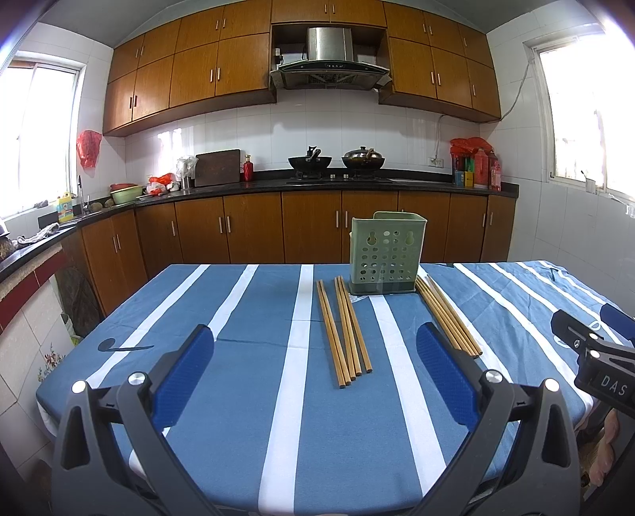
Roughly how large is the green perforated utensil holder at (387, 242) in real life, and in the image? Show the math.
Actual size ≈ 15.1 cm
Edge pixels: (387, 292), (389, 211)
Apparent size = sqrt((389 - 387)^2 + (292 - 211)^2) = 81 px
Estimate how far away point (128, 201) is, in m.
1.583
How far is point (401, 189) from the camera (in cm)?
146.3
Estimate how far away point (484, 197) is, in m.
1.491
